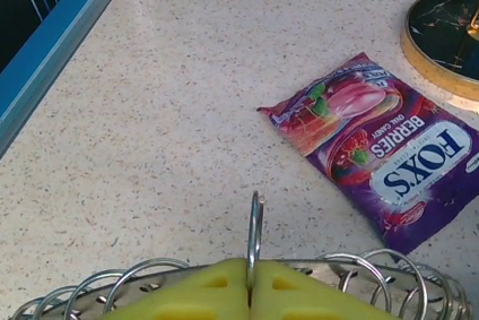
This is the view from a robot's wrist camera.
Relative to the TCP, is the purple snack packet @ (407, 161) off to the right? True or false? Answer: true
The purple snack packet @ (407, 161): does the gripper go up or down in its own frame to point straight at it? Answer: Down.
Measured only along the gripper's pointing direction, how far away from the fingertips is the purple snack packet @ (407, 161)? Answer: Roughly 21.8 centimeters.
